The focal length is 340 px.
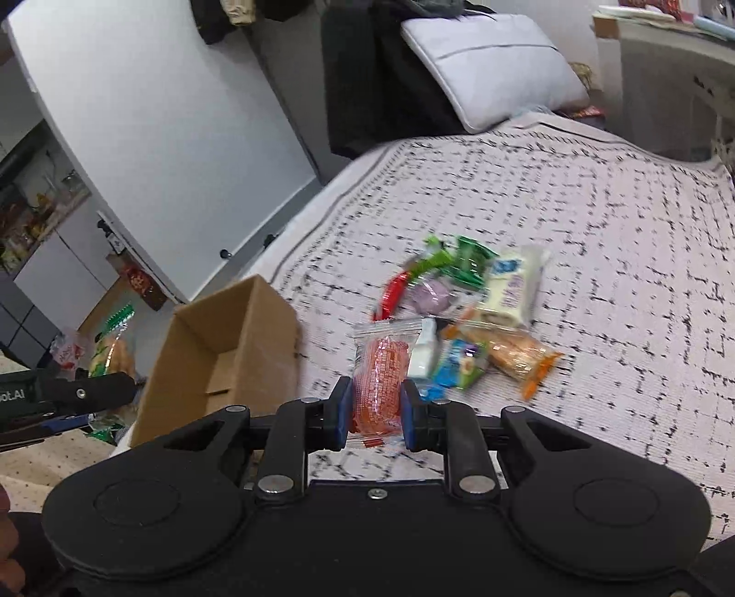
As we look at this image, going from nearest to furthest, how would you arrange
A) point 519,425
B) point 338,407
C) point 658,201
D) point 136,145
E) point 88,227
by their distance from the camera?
point 519,425 < point 338,407 < point 658,201 < point 136,145 < point 88,227

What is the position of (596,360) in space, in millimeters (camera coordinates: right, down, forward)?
(178, 46, 236)

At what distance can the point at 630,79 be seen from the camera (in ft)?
1.822

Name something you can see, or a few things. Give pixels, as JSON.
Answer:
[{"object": "black bar", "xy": [27, 396]}]

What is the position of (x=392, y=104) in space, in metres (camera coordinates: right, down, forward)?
(0.029, -0.382, 0.581)

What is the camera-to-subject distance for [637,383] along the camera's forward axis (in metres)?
0.209

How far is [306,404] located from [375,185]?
51.1 cm

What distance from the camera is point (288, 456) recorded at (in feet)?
0.215

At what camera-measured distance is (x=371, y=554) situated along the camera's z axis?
41 mm

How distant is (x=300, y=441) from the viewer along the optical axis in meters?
0.072

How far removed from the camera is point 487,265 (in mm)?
344

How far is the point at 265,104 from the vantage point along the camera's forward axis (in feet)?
4.328

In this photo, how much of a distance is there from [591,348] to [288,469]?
0.268 m

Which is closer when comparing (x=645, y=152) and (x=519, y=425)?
(x=519, y=425)

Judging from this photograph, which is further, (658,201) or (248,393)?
(658,201)

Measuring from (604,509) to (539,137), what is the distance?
55.2cm

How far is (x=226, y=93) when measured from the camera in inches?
45.65

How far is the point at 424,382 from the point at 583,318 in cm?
15.4
